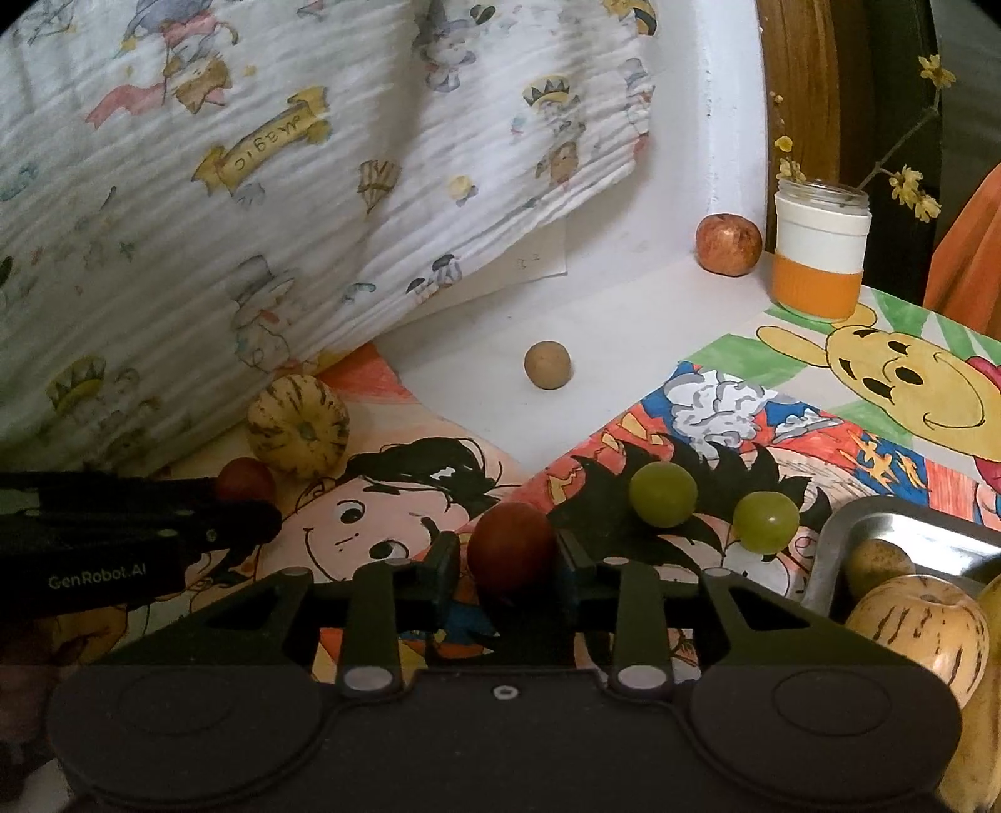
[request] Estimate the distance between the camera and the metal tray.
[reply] It's roughly 14.1 cm from the lens.
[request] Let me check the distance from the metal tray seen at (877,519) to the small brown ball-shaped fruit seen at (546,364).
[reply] Somewhere around 18.4 cm.
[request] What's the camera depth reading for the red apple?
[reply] Estimated at 36.2 cm.
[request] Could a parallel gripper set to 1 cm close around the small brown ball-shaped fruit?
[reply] No.
